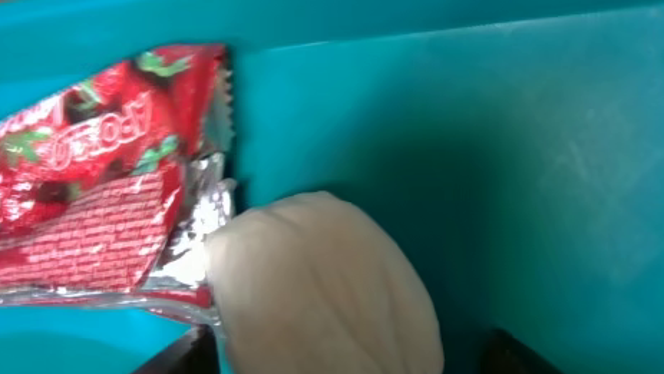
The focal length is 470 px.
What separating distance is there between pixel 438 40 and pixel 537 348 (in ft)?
0.235

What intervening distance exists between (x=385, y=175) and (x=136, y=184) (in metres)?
0.055

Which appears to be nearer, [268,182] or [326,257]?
[326,257]

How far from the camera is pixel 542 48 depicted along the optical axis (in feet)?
0.321

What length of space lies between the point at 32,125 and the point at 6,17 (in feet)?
0.086

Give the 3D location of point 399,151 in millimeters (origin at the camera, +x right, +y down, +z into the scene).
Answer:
(16, -8, 106)

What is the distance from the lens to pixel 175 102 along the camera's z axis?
106 millimetres

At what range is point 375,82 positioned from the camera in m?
0.107

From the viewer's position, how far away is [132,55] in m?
0.121

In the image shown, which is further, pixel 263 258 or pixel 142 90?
pixel 142 90

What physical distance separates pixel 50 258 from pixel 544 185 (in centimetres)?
11.0

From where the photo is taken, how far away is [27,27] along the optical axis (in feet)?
0.378

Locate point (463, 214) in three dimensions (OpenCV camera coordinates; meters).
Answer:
(0.030, 0.006, 0.103)

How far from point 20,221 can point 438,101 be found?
0.334ft

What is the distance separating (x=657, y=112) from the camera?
0.303 ft

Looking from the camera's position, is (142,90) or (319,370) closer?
(319,370)

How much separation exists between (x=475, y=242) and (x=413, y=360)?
0.031 meters

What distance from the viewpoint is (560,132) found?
97mm

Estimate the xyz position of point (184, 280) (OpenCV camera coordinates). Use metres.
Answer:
(-0.032, 0.020, 0.103)

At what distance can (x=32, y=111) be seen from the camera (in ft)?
0.393

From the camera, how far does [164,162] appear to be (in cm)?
10.2
